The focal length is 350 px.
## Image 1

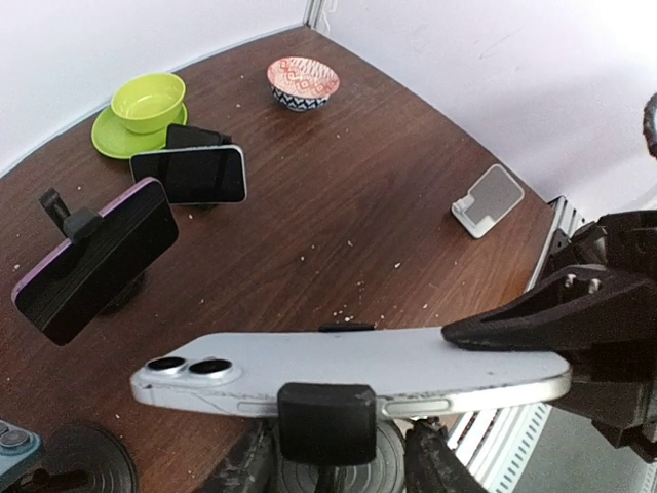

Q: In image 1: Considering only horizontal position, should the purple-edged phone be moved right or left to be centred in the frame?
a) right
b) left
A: a
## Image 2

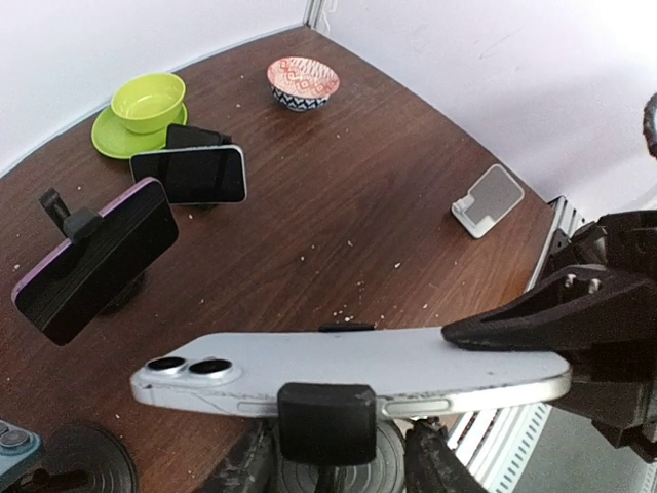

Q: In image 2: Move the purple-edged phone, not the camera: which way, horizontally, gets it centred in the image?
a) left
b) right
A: b
